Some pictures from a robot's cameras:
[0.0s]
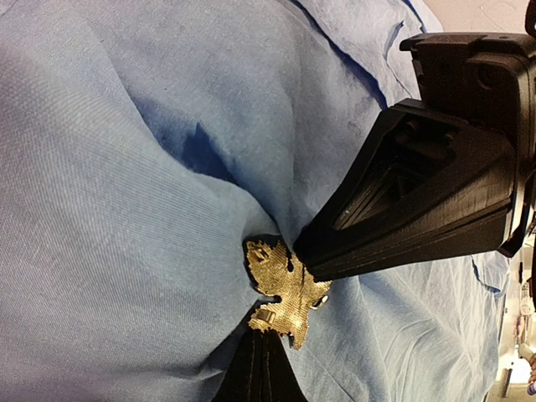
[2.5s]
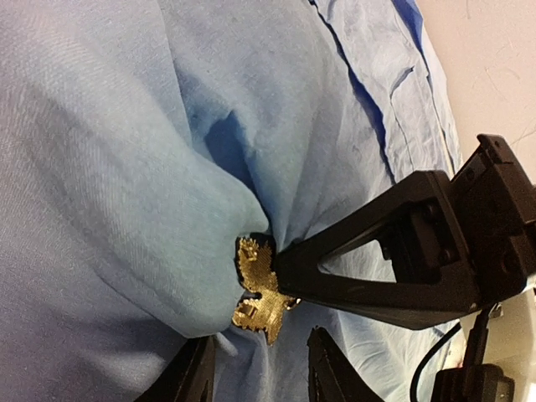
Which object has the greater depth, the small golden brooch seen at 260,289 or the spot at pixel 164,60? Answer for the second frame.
The small golden brooch seen at 260,289 is the farther one.
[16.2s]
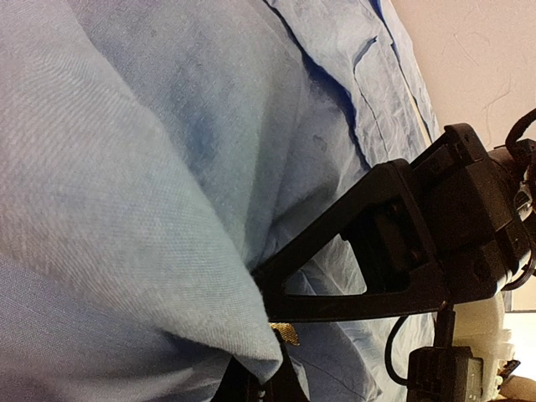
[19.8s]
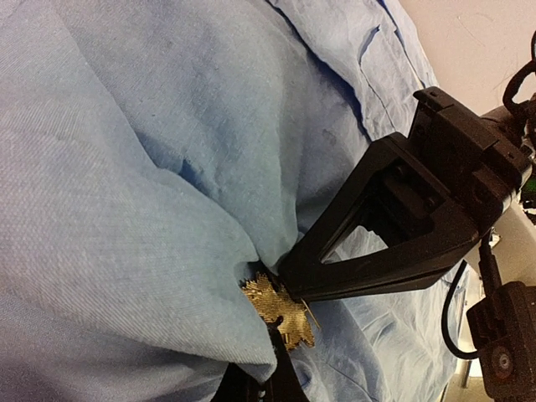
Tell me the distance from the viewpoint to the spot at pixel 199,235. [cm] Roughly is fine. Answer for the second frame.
About 9 centimeters.
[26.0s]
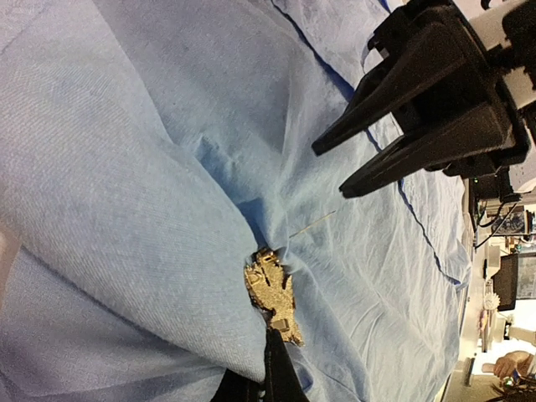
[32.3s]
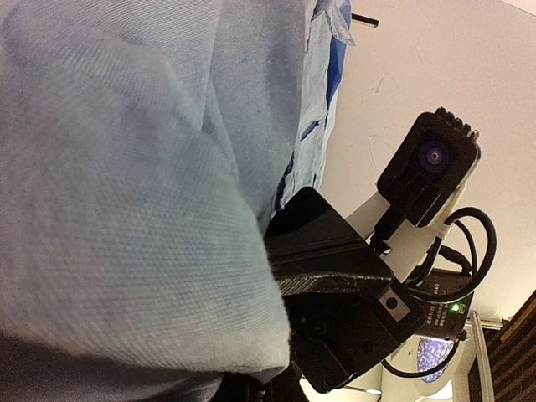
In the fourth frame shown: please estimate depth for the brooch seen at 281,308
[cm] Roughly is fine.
Around 11 centimeters.
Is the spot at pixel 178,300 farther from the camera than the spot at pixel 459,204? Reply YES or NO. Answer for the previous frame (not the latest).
NO
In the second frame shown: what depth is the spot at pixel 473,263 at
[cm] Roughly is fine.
The spot at pixel 473,263 sits about 9 centimeters away.
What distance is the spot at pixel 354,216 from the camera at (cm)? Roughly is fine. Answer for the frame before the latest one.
The spot at pixel 354,216 sits about 19 centimeters away.
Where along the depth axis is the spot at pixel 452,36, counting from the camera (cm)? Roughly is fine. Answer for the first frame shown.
It's roughly 8 centimeters from the lens.
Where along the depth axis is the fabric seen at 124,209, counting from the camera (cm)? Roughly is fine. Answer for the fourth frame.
The camera is 6 centimeters from the fabric seen at 124,209.
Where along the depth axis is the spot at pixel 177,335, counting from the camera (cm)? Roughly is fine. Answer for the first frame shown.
That's 7 centimeters.
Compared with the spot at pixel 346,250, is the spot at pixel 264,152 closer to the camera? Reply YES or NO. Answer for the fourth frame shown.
YES
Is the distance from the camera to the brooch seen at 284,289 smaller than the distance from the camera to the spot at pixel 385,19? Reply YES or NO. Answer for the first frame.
YES
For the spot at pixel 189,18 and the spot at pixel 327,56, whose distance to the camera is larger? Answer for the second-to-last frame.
I think the spot at pixel 327,56.
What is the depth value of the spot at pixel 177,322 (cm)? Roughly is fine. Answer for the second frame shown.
Its depth is about 8 centimeters.
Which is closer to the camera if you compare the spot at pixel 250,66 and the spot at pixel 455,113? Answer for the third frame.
The spot at pixel 250,66 is in front.
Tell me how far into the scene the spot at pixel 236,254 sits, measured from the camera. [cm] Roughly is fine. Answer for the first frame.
I'd estimate 9 centimeters.
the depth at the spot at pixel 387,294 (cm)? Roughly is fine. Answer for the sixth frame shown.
Roughly 14 centimeters from the viewpoint.
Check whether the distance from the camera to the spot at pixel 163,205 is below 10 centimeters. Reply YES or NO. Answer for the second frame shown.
YES
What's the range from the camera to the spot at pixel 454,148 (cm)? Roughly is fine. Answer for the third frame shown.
The spot at pixel 454,148 sits about 9 centimeters away.
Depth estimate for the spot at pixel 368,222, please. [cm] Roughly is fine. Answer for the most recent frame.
Somewhere near 16 centimeters.
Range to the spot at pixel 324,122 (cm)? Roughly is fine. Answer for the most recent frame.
Estimated at 47 centimeters.
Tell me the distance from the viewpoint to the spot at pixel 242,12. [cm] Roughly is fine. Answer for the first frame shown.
The depth is 12 centimeters.
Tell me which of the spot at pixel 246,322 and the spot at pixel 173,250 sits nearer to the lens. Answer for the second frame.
Closer: the spot at pixel 173,250
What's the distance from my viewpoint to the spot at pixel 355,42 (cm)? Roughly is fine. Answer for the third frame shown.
24 centimeters, roughly.
